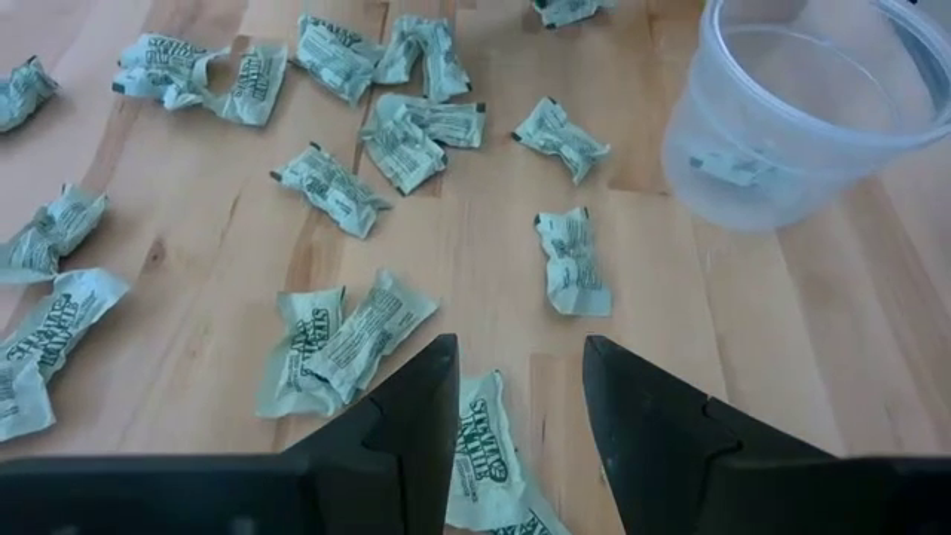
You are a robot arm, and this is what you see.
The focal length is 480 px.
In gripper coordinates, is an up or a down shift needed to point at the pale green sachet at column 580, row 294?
down
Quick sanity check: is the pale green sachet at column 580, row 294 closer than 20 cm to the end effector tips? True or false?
true
